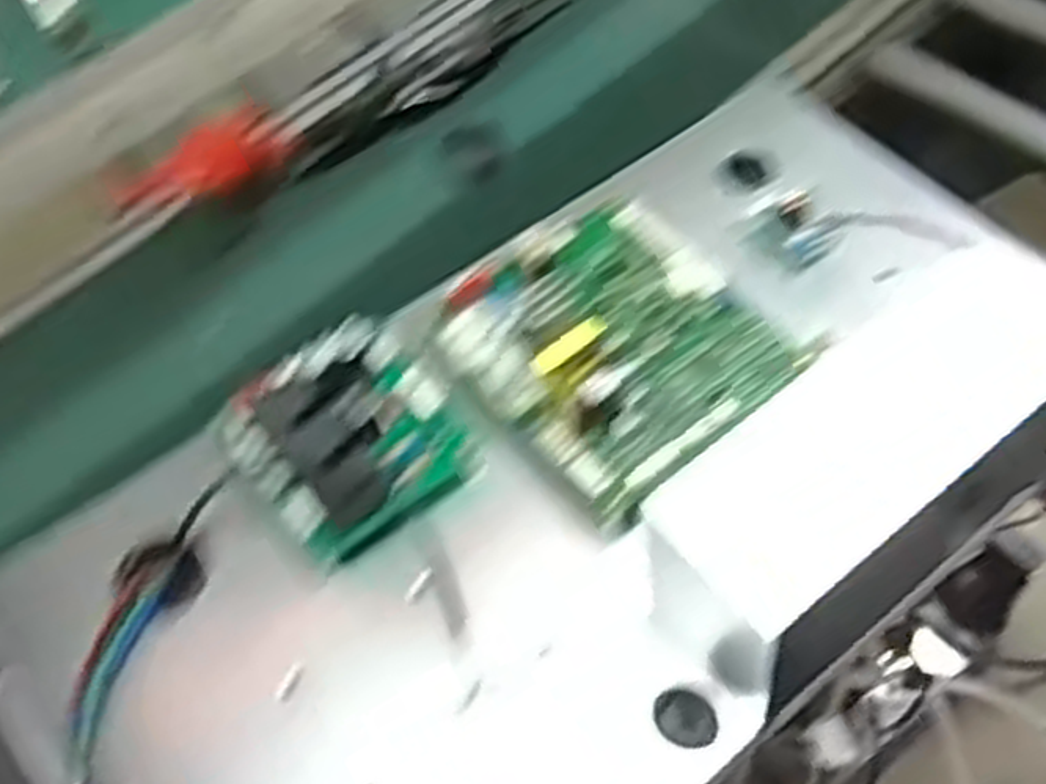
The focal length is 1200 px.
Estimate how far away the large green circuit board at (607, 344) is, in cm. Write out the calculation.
Endpoints: (518, 238), (720, 440)
Actual size ≈ 13.8 cm
Size in the image = sqrt((720 - 518)^2 + (440 - 238)^2) = 286 px
Distance from the camera = focal length * actual size / size in the image = 1200 * 13.8 / 286 = 57.9 cm
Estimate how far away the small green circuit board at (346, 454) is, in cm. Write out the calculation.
Endpoints: (258, 499), (437, 375)
Actual size ≈ 10.1 cm
Size in the image = sqrt((437 - 258)^2 + (499 - 375)^2) = 218 px
Distance from the camera = focal length * actual size / size in the image = 1200 * 10.1 / 218 = 55.6 cm
